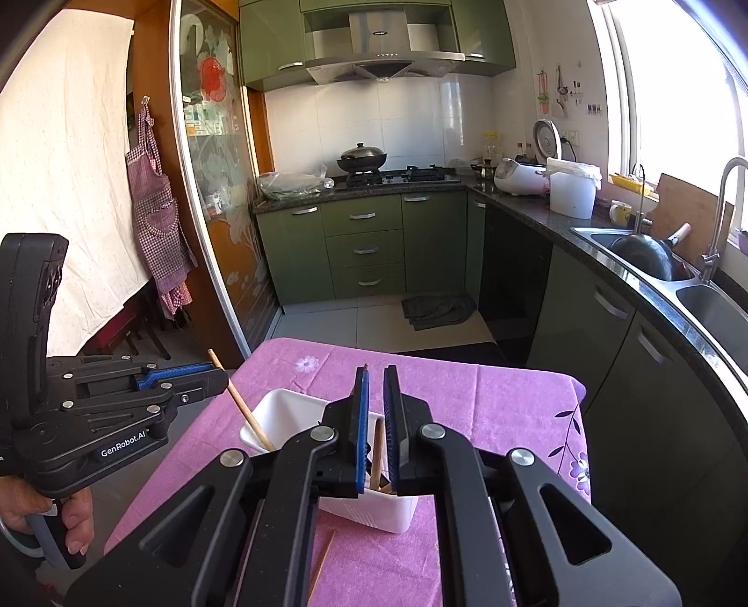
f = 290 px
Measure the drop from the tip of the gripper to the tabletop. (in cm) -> 24.3
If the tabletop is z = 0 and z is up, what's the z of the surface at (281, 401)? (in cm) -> 14.9
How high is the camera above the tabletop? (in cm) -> 34.3
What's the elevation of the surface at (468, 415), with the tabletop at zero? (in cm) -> 0.0
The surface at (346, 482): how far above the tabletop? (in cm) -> 27.7
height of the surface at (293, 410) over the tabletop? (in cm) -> 14.0
